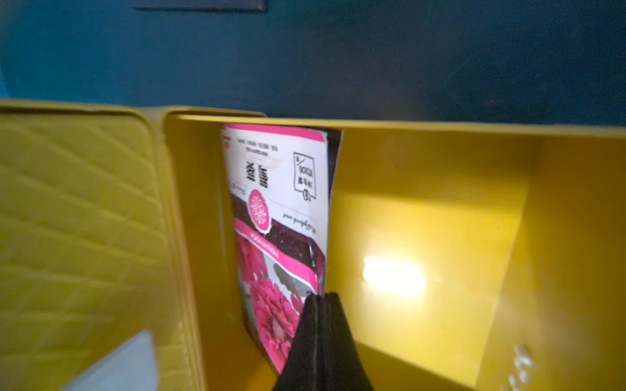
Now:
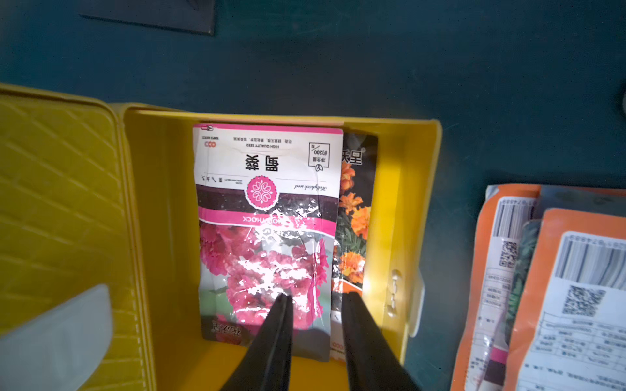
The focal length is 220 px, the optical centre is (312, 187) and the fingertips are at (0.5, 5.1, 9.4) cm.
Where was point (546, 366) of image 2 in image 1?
out of view
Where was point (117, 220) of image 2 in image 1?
[160, 250]
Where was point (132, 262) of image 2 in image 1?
[179, 294]
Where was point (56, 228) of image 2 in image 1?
[91, 271]
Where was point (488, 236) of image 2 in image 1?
out of view
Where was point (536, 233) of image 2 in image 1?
out of view
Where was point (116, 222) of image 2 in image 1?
[159, 253]
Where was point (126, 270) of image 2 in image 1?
[172, 304]
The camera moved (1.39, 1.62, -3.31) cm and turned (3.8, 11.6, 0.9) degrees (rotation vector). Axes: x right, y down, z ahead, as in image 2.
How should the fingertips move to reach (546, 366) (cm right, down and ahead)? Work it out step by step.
Same point in image 1: out of view, so can't triangulate
Depth by eye ≈ 13.1 cm
Right of the camera ≈ 14.0 cm
Down from the camera ≈ 10.0 cm
From the fingertips = (right, down, depth) - fingertips = (14.0, 10.0, 13.1) - (0.5, 5.1, 9.4) = (13.5, 4.9, 3.7) cm
Between the fingers? no
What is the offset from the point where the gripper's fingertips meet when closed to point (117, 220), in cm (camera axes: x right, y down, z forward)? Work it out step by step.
Same point in image 1: (160, 250)
Lens distortion: small
Without the rotation = (160, 250) rotated by (-3.8, -11.6, -0.9) degrees = (78, 283)
Disparity in y = 283 - 220 = 63 px
Pixels from centre = 283 - 187 = 96 px
Depth = (focal length × move down - pixels from centre × move ahead) / disparity = (220 × 1.62 - 96 × (-3.31)) / 63 = (356.4 - (-317.76)) / 63 = 674.16 / 63 = 10.7 cm
Right of the camera = (x - centre x) × depth / focal length = (117 - 312) × 10.7 / 220 = -9.5 cm
Down from the camera = (y - centre y) × depth / focal length = (220 - 187) × 10.7 / 220 = 1.6 cm
From the fingertips = (right, down, depth) - fingertips = (-9.5, 1.6, 10.7) - (0.5, 5.1, 9.4) = (-10.0, -3.5, 1.3) cm
Between the fingers? no
